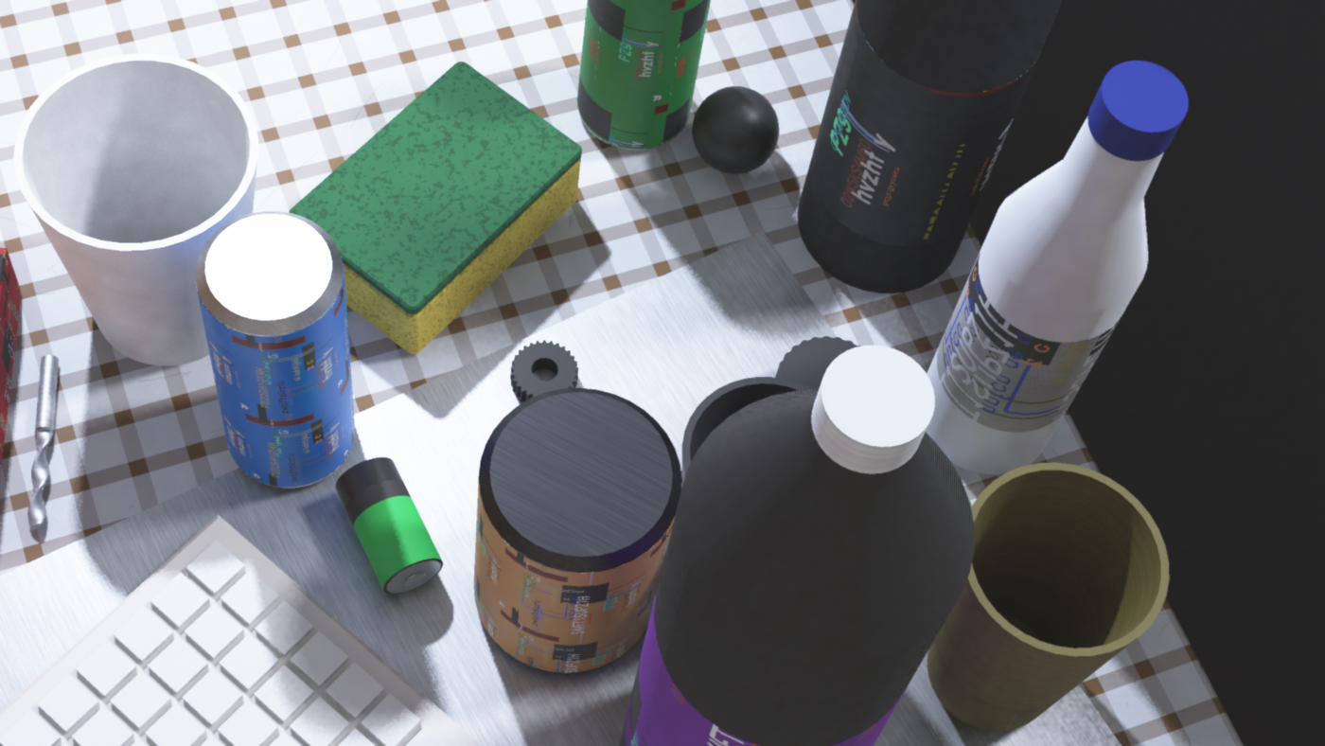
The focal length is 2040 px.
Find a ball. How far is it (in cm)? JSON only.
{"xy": [735, 130], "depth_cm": 90.8}
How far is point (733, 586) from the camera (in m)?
0.58
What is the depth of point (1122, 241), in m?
0.74
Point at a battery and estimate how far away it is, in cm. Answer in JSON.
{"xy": [388, 525], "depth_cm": 81.0}
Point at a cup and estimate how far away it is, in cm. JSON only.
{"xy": [1051, 587], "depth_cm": 81.3}
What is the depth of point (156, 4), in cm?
95.5
